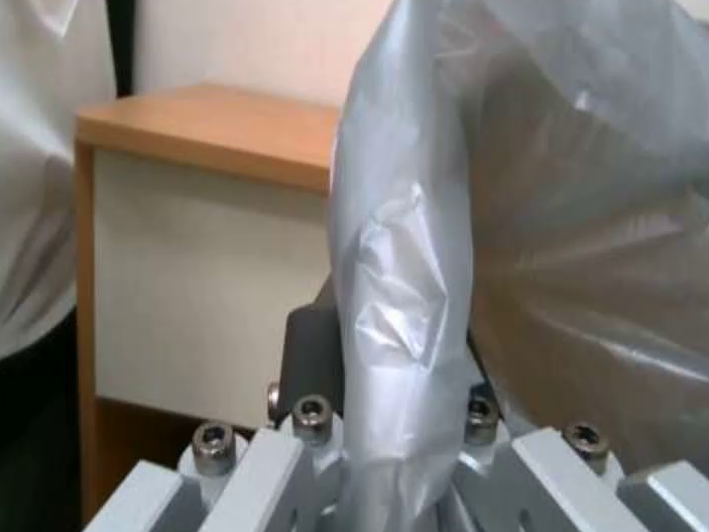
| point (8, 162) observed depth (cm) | 33.5 |
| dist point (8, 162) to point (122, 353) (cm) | 13.0 |
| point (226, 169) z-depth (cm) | 30.3 |
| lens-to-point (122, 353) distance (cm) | 35.2 |
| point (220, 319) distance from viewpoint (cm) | 34.5 |
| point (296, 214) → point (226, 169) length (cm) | 5.1 |
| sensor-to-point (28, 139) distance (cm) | 35.6 |
